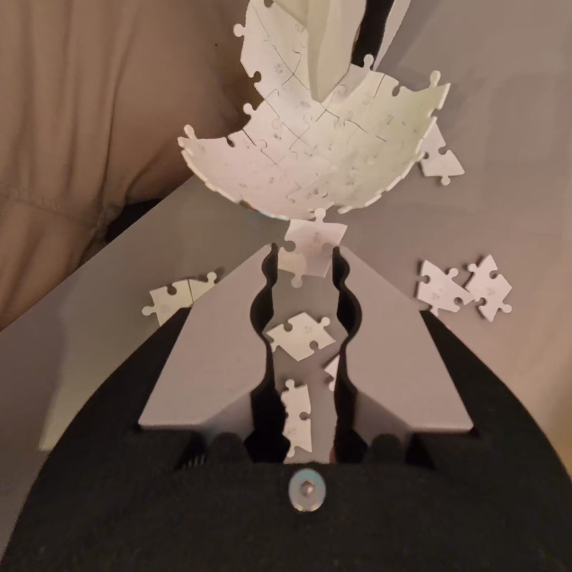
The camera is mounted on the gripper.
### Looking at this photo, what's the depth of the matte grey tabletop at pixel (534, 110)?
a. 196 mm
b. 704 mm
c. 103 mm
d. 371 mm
a. 196 mm

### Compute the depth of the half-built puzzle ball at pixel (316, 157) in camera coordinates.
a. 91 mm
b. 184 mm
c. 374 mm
b. 184 mm

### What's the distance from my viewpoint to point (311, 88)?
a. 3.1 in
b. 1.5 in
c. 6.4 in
c. 6.4 in

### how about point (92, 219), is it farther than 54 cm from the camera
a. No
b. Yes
a. No

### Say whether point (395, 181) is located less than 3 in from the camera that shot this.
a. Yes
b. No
b. No

